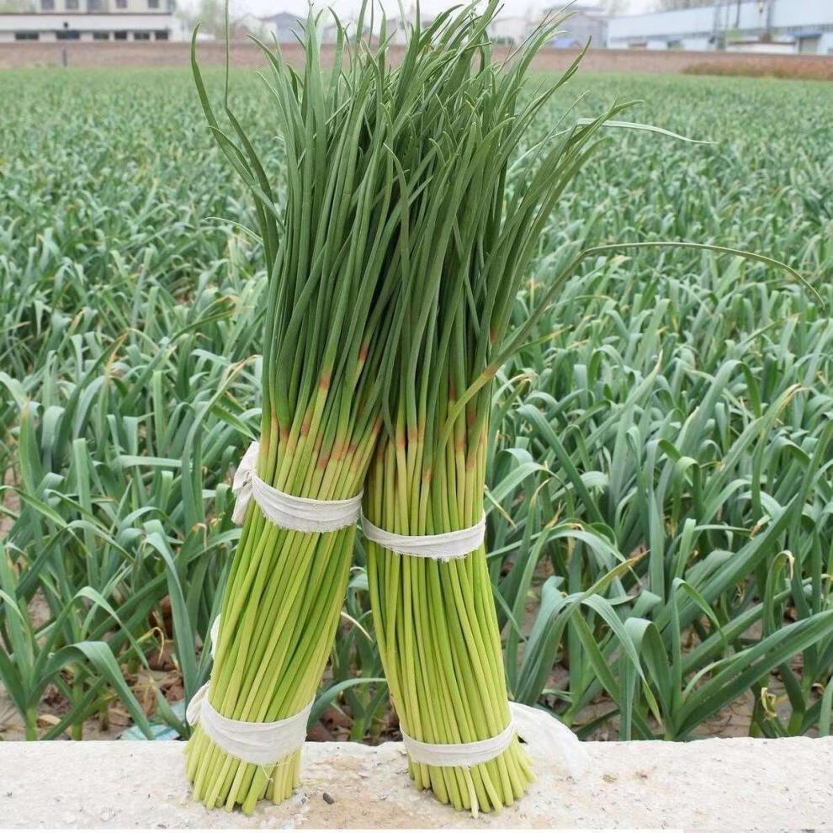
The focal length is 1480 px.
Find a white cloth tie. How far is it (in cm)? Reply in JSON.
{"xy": [522, 724], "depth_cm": 126.6}
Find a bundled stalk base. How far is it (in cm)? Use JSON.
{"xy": [273, 638], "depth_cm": 110.8}
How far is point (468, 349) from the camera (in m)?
1.104
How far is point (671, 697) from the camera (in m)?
1.441
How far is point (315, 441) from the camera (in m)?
1.071
